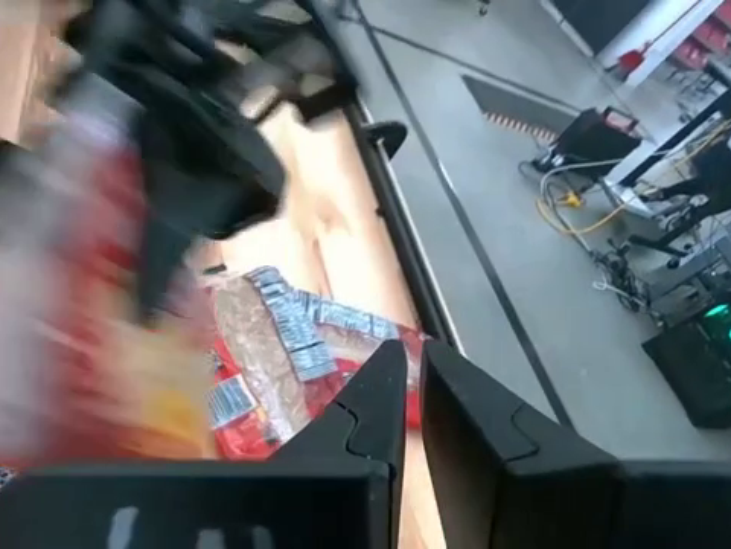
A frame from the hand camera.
Out of the point at x=373, y=272 and the point at x=399, y=29, which is closer in?
(A) the point at x=373, y=272
(B) the point at x=399, y=29
A

The point at x=220, y=84 is how far from the camera?
(A) 0.18 m
(B) 0.09 m
(C) 0.05 m
A

How far is the point at x=440, y=84 located from the point at x=399, y=29?
(A) 0.92 m
(B) 0.53 m
(C) 1.60 m
B

Looking at this photo, what's the depth of the point at x=440, y=84?
(A) 1.69 m
(B) 6.29 m
(C) 0.88 m
(D) 3.26 m
D

How far does the camera sit from the point at x=252, y=337?
(A) 0.39 m
(B) 0.10 m
(C) 0.20 m
A

Compare the depth of the point at x=503, y=119 and the point at x=436, y=256; which is closer to the camera?
(A) the point at x=436, y=256
(B) the point at x=503, y=119
A

